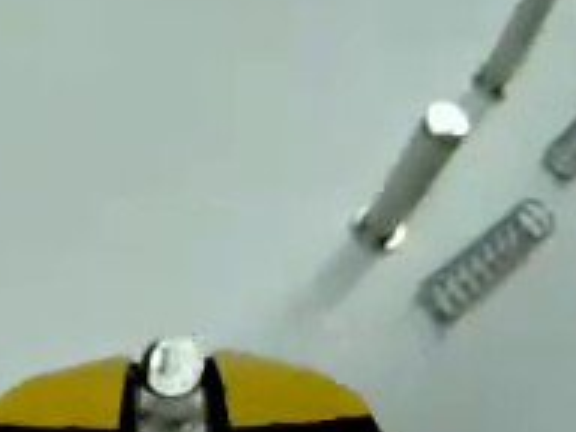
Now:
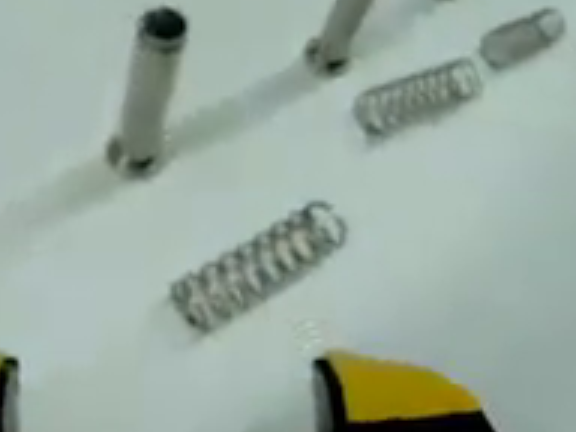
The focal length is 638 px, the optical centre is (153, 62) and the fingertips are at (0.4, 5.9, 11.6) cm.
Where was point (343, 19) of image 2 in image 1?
[399, 198]
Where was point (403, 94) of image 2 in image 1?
[468, 267]
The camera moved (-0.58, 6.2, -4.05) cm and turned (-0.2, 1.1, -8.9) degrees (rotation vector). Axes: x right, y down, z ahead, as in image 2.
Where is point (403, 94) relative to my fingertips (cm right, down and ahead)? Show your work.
Same point in image 1: (468, 267)
Lens distortion: too large to triangulate
Estimated depth ≈ 20.9 cm
Right of the camera ≈ 8.6 cm
Down from the camera ≈ 1.1 cm
Offset = (right, down, depth) − fingertips = (8.6, 1.1, 20.9) − (0.4, 5.9, 11.6) = (8.2, -4.8, 9.3) cm
Would closing now pinch that exact spot? no
